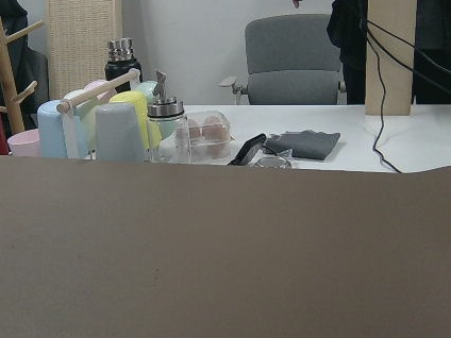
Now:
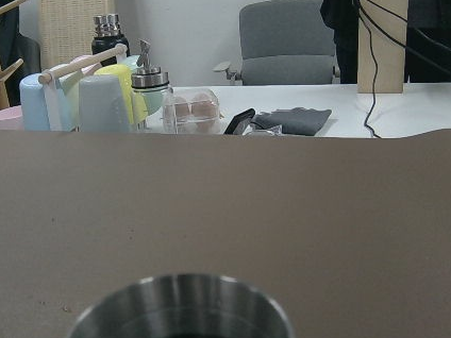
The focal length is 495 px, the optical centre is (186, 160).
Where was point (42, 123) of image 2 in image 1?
[59, 150]
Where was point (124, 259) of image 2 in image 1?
[152, 301]
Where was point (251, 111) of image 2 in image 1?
[262, 136]
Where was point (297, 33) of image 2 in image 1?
[302, 49]
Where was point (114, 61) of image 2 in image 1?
[128, 86]
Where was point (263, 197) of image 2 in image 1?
[282, 235]
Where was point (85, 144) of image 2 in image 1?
[104, 173]
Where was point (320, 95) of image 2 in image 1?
[328, 116]
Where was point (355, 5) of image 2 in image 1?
[363, 29]
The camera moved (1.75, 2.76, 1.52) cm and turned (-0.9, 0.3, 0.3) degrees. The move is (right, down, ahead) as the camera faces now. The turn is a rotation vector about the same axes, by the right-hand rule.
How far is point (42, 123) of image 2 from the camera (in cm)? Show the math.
In image 1: (59, 150)
Lens distortion: small
Without the rotation = (59, 150) rotated by (0.9, -0.3, -0.3) degrees = (56, 143)
Shift in y = 143 - 123 = 20 px
Pixels from centre = 143 - 160 = -17 px
Depth = (focal length * move down - pixels from centre * move ahead) / shift = (495 * 2.76 - (-17) * 1.52) / 20 = (1366.2 - (-25.84)) / 20 = 1392.04 / 20 = 69.6 cm
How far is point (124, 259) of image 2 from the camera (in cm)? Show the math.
In image 1: (152, 301)
Lens distortion: small
Without the rotation = (152, 301) rotated by (0.9, -0.3, -0.3) degrees = (150, 293)
Shift in y = 293 - 259 = 34 px
Pixels from centre = 293 - 160 = 133 px
Depth = (focal length * move down - pixels from centre * move ahead) / shift = (495 * 2.76 - 133 * 1.52) / 34 = (1366.2 - 202.16) / 34 = 1164.04 / 34 = 34.2 cm
